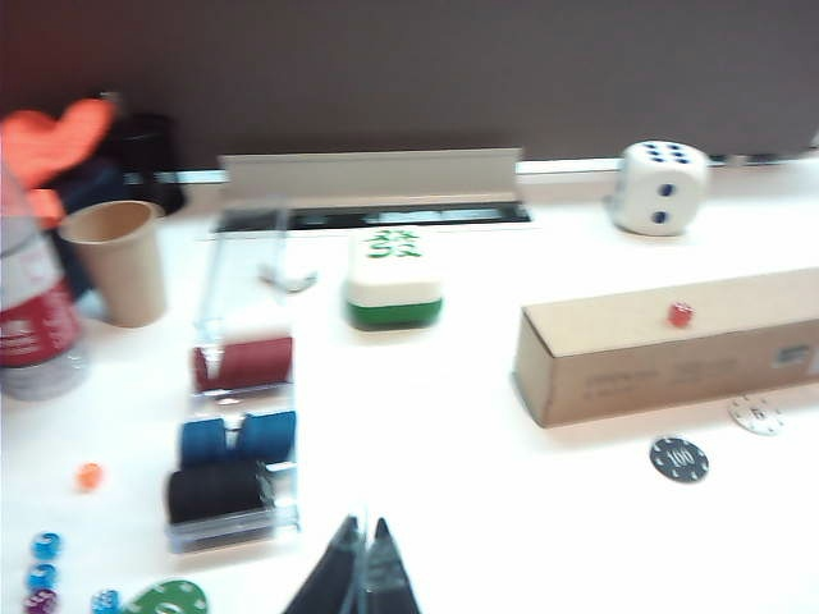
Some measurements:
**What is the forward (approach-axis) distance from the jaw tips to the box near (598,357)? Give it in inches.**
10.5 inches

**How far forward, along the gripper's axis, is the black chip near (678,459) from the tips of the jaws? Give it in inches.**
9.3 inches

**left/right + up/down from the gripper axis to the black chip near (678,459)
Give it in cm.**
18.4 centimeters to the right / 20.5 centimeters down

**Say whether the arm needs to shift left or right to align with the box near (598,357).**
Right

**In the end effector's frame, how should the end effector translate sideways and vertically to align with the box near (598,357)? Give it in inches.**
5.0 inches to the right / 5.6 inches down

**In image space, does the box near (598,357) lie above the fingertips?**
Yes

